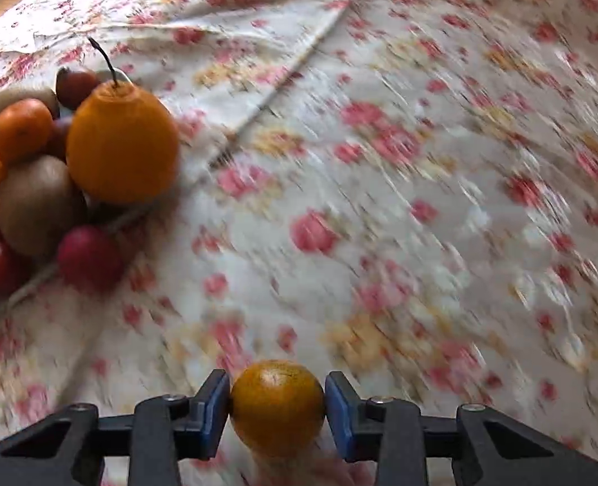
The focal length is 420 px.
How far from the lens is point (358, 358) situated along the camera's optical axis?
18.1 centimetres

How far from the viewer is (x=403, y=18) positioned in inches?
12.41

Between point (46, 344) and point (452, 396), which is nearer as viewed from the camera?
point (452, 396)

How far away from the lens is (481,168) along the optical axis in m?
0.23

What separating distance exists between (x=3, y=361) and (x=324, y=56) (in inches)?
11.49

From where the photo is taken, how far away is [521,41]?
1.050 ft

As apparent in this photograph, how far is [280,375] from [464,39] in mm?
313

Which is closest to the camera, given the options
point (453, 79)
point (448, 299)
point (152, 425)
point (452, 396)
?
point (152, 425)

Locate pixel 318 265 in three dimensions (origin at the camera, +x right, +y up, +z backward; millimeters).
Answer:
(9, -11, -203)

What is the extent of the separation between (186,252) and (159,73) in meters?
0.17

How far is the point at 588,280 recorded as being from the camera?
0.19 metres

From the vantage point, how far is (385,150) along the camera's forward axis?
9.21 inches

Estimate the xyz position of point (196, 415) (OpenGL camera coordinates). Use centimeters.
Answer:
(-2.5, -4.1, -9.3)

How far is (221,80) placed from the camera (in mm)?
282

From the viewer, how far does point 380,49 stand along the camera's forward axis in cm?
28.8

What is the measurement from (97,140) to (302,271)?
0.411 feet

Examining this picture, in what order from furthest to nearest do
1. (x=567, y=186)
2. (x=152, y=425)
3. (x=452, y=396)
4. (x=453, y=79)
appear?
(x=453, y=79) > (x=567, y=186) > (x=452, y=396) > (x=152, y=425)

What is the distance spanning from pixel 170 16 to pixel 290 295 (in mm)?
269

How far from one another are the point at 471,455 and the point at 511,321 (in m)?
0.13

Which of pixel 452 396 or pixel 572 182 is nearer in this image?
pixel 452 396

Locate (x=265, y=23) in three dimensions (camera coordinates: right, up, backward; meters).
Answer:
(-0.026, 0.183, -0.315)

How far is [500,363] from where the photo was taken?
175mm

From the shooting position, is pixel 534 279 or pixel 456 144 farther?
pixel 456 144
